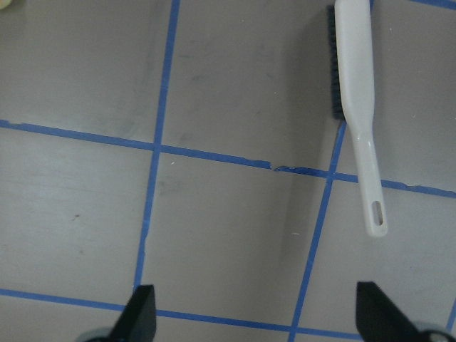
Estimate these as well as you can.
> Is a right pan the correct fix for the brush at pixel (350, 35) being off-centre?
Yes.
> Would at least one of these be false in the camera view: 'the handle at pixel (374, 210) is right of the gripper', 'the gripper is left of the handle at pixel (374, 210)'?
No.
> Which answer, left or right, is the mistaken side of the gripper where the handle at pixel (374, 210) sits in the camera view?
Left.
